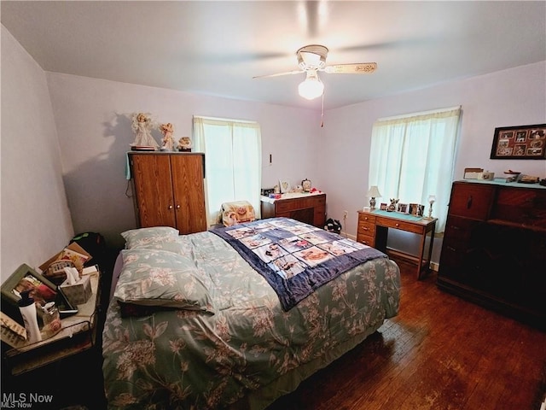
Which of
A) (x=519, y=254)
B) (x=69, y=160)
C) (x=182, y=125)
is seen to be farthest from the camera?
(x=182, y=125)

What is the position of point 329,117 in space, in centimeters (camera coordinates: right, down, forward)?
(112, -173, 428)

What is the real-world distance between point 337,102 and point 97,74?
11.0ft

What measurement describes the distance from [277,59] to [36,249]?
8.28ft

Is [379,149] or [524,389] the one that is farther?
[379,149]

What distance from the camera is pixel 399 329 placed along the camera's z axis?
2.03 m

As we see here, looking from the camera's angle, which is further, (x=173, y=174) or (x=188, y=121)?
(x=188, y=121)

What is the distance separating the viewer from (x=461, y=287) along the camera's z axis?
2.46m

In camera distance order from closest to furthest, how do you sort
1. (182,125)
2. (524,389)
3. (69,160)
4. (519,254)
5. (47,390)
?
(47,390) → (524,389) → (519,254) → (69,160) → (182,125)

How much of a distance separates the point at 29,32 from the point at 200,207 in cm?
198

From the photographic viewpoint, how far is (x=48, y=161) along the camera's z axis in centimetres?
207

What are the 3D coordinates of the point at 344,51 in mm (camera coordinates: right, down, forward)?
(627, -1348, 1907)

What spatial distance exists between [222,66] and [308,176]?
9.25 ft

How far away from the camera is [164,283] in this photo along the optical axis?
122 cm

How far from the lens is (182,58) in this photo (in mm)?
2020

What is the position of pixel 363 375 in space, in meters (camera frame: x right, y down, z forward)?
(0.66, 1.25, 1.59)

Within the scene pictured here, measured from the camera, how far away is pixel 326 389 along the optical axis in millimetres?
1496

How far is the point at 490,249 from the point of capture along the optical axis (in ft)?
7.37

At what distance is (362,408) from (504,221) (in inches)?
88.3

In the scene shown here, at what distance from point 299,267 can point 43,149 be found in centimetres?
253

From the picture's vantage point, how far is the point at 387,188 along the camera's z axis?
3.49m

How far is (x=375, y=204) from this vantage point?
3.65 m

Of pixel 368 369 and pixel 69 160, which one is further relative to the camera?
pixel 69 160
